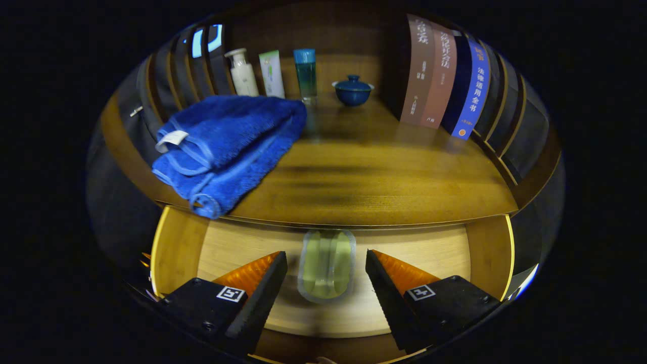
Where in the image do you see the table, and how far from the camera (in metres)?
(374, 182), 0.153 metres

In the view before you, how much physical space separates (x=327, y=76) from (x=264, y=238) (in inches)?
15.97

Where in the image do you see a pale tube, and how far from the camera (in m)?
(272, 74), 0.222 m

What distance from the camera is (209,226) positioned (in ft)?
0.82

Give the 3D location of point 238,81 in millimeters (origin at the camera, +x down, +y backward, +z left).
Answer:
(-238, -217, 171)

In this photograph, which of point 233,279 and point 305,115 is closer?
point 233,279

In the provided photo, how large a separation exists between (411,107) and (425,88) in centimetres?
4.7

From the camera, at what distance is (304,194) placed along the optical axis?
14.7 cm

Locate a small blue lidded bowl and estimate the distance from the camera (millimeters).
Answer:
[353,91], 223 millimeters

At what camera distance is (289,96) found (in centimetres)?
32.5

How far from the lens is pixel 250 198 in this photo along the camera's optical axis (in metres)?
0.15

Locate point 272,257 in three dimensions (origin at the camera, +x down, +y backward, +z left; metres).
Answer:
(0.066, -0.122, 0.045)

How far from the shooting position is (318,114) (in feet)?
0.82

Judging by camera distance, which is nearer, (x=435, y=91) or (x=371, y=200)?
(x=371, y=200)

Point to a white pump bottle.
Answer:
[242, 73]

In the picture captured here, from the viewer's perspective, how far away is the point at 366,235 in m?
0.24

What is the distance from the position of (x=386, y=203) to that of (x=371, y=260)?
0.186 ft

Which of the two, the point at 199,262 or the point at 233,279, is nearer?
the point at 233,279

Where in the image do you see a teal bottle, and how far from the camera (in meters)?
[306, 75], 0.229 meters

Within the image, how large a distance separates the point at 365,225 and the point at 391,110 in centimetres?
25.7

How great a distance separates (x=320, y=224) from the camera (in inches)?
5.04

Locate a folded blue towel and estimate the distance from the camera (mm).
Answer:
[227,146], 121 mm

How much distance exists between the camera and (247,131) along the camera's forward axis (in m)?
0.13
